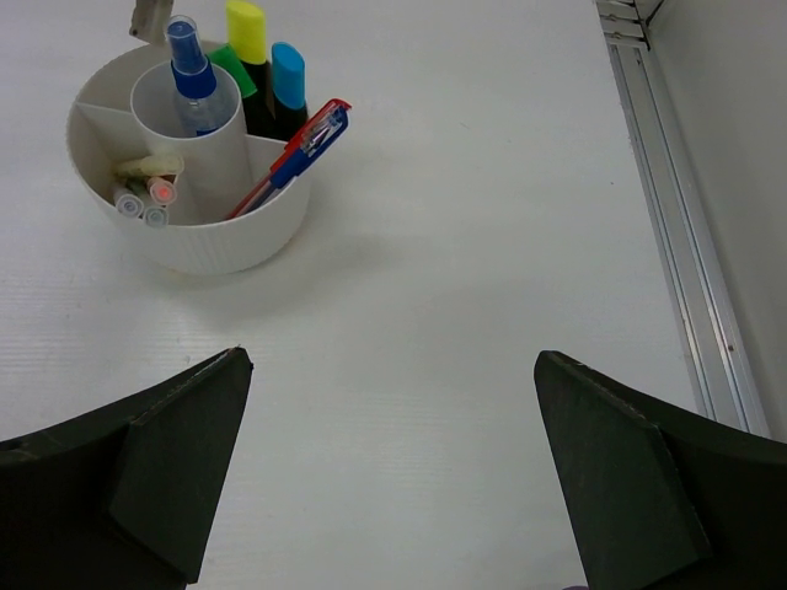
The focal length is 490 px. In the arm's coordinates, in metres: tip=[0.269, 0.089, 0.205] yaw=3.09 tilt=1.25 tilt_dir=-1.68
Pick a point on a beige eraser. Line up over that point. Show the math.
Beige eraser: pixel (148, 164)
Spot straight below the gripper: (346, 433)
Error right in the picture ~ -0.127 m
Error up in the picture ~ 0.139 m
Picture right, in the arm's axes = (cos(yaw), sin(yaw)) = (cos(3.09), sin(3.09)) = (-0.999, 0.052)
Picture up, in the arm's axes = (-sin(yaw), cos(yaw)) = (-0.052, -0.999)
Move = error right * picture right + error up * picture up = -0.127 * (-0.999, 0.052) + 0.139 * (-0.052, -0.999) = (0.120, -0.145) m
Target = tip + move = (0.269, 0.089) + (0.120, -0.145) = (0.389, -0.056) m
Distance to move = sqrt(0.120**2 + (-0.145)**2) = 0.188 m
Already lined up (within 0.02 m)? 0.188 >= 0.02, so no
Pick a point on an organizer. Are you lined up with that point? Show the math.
Organizer: pixel (234, 246)
Spot straight below the gripper: (346, 433)
Error right in the picture ~ -0.080 m
Error up in the picture ~ 0.108 m
Picture right, in the arm's axes = (cos(yaw), sin(yaw)) = (cos(3.09), sin(3.09)) = (-0.999, 0.052)
Picture up, in the arm's axes = (-sin(yaw), cos(yaw)) = (-0.052, -0.999)
Move = error right * picture right + error up * picture up = -0.080 * (-0.999, 0.052) + 0.108 * (-0.052, -0.999) = (0.074, -0.112) m
Target = tip + move = (0.269, 0.089) + (0.074, -0.112) = (0.343, -0.023) m
Distance to move = sqrt(0.074**2 + (-0.112)**2) = 0.134 m
Lined up (within 0.02 m)? 0.134 >= 0.02, so no
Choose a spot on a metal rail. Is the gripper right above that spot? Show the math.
Metal rail: pixel (670, 234)
Spot straight below the gripper: (346, 433)
Error right in the picture ~ 0.305 m
Error up in the picture ~ 0.191 m
Picture right, in the arm's axes = (cos(yaw), sin(yaw)) = (cos(3.09), sin(3.09)) = (-0.999, 0.052)
Picture up, in the arm's axes = (-sin(yaw), cos(yaw)) = (-0.052, -0.999)
Move = error right * picture right + error up * picture up = 0.305 * (-0.999, 0.052) + 0.191 * (-0.052, -0.999) = (-0.315, -0.175) m
Target = tip + move = (0.269, 0.089) + (-0.315, -0.175) = (-0.046, -0.086) m
Distance to move = sqrt((-0.315)**2 + (-0.175)**2) = 0.360 m
Lined up (within 0.02 m)? 0.360 >= 0.02, so no
